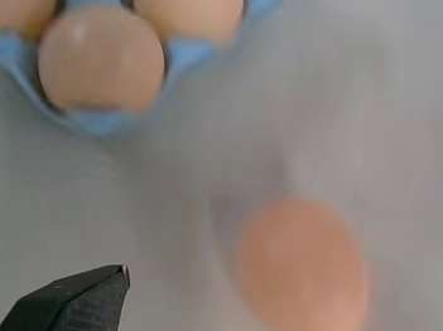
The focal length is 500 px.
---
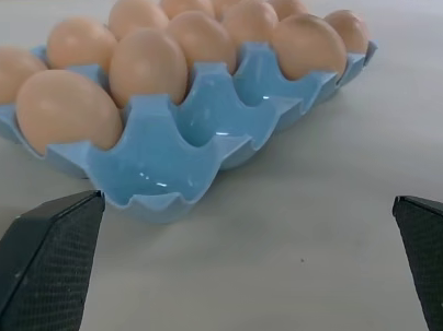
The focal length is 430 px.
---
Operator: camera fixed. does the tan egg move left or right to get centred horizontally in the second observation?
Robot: right
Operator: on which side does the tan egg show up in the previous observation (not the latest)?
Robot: left
